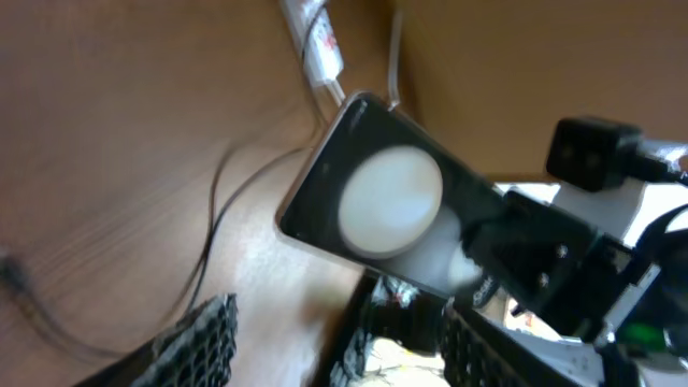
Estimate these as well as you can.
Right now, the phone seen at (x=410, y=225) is 0.09 m from the gripper tips.
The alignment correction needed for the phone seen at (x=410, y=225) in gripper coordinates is 0.03 m right and 0.02 m down.
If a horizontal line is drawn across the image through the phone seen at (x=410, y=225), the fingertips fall below it.
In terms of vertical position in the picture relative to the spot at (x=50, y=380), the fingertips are further up.
